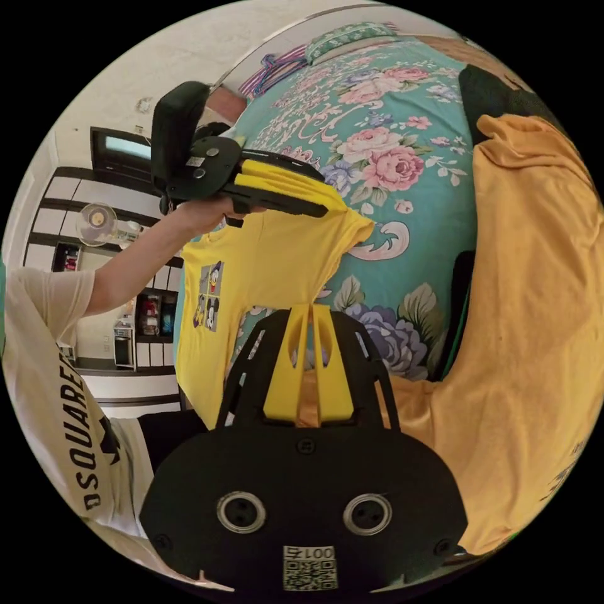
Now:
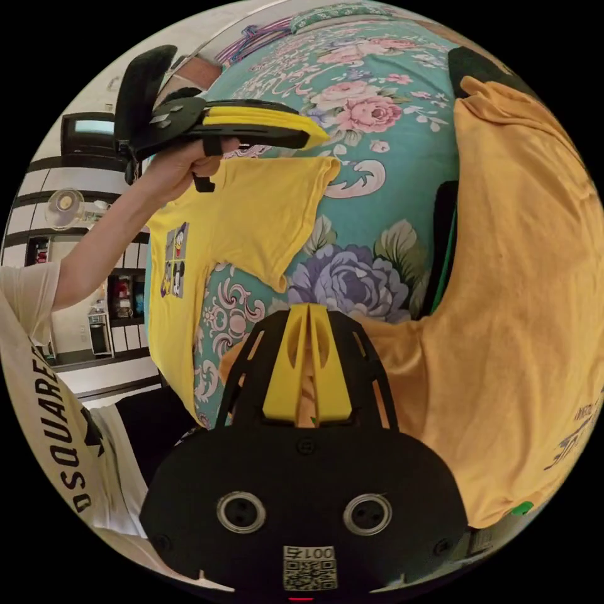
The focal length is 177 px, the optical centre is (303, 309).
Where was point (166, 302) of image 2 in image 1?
[198, 333]
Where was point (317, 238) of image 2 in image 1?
[347, 297]
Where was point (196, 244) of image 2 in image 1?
[231, 284]
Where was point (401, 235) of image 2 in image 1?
[422, 298]
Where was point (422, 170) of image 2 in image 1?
[443, 231]
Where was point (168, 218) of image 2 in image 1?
[202, 253]
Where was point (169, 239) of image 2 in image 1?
[204, 274]
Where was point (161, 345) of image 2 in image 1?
[189, 371]
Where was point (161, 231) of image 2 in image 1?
[195, 264]
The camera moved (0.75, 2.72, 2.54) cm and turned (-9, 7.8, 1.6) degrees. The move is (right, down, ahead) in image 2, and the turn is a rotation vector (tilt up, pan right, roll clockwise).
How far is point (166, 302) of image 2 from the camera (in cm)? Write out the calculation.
Same point in image 1: (198, 333)
Lens distortion: too large to triangulate
Estimated depth ≈ 41.9 cm
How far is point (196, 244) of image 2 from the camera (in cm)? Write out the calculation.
Same point in image 1: (231, 284)
Lens distortion: too large to triangulate
Estimated depth ≈ 30.3 cm
